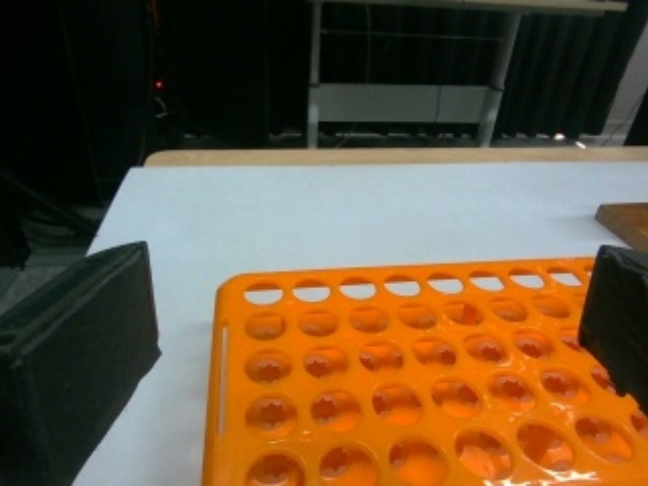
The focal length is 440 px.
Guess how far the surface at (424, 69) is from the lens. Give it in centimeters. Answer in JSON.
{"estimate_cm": 208.2}
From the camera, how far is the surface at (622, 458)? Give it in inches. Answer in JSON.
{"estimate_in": 5.8}
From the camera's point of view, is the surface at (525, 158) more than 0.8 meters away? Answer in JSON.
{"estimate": false}
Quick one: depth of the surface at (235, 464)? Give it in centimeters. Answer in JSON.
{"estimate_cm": 13.7}
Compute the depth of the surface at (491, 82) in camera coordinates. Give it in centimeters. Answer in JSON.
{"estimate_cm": 178.6}
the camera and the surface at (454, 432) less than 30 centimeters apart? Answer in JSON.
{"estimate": true}
